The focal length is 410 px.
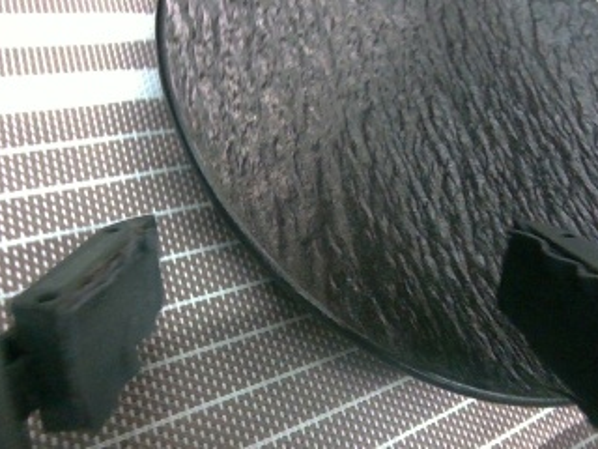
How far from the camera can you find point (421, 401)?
113mm

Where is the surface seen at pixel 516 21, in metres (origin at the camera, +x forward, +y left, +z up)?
(0.179, -0.096, 0.089)

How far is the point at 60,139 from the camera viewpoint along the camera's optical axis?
0.11m

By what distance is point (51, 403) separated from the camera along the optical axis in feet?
0.20

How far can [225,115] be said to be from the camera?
0.11 m

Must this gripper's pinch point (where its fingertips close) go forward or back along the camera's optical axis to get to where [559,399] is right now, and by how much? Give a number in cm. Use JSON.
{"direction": "back", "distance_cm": 1.8}

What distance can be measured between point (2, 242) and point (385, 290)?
94mm

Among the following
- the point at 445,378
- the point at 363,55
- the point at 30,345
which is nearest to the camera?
the point at 30,345

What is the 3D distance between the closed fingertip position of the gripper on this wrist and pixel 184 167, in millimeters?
48

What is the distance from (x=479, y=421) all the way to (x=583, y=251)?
64 mm

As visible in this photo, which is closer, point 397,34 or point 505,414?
point 505,414

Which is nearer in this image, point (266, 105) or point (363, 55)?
point (266, 105)

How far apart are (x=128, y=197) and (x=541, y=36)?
185 mm

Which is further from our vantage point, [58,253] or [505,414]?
[505,414]

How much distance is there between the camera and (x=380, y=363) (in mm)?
113

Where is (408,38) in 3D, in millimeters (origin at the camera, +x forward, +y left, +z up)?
(156, -42, 72)

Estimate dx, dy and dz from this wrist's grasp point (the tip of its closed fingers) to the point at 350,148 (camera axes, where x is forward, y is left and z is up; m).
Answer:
(0.013, -0.008, 0.031)

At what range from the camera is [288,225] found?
0.333ft

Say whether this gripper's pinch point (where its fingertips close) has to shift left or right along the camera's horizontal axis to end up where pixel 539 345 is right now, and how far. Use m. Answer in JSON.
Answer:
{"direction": "right", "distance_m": 0.041}

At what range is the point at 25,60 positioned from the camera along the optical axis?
114 millimetres

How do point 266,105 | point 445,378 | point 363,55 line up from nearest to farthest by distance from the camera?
1. point 445,378
2. point 266,105
3. point 363,55

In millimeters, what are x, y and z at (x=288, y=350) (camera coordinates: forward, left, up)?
(106, 3, -33)

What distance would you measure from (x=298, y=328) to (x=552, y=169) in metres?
0.12

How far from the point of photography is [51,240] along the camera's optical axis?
0.322 ft

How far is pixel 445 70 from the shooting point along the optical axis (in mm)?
157

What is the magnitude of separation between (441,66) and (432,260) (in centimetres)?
8.3
